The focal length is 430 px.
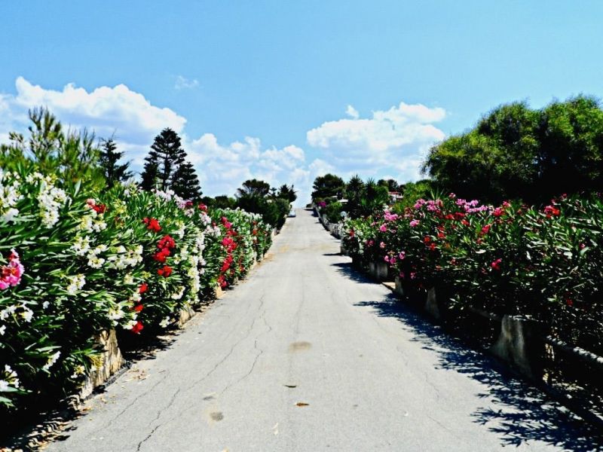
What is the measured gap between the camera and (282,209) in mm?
74312

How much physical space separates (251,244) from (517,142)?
34501 mm

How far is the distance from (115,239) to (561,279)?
545 cm

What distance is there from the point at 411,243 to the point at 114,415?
818cm

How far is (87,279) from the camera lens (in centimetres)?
480

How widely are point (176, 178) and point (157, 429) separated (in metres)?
77.3

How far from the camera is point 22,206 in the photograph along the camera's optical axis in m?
3.80

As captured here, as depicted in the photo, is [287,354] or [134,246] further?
[287,354]

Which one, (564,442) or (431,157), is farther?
(431,157)

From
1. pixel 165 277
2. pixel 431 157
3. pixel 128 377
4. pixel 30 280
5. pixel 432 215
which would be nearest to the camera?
pixel 30 280

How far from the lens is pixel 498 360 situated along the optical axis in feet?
21.4

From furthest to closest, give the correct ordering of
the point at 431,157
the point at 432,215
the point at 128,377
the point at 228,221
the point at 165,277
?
the point at 431,157 > the point at 228,221 > the point at 432,215 > the point at 165,277 > the point at 128,377

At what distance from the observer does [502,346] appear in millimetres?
6465

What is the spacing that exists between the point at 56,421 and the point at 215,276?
770 centimetres

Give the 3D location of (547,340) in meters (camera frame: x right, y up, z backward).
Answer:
(3.15, -1.46, -5.45)

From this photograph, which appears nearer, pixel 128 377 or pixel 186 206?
pixel 128 377

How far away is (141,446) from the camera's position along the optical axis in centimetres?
412

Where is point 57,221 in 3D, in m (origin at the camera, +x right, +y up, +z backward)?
(-2.48, 0.04, -4.34)

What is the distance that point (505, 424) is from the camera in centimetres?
448

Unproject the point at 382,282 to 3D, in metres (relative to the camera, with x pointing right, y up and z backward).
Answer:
(3.08, -2.16, -16.22)

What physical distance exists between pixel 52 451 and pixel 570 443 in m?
4.92

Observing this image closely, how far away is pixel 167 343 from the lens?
801 centimetres

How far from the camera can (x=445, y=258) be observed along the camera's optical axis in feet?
28.0
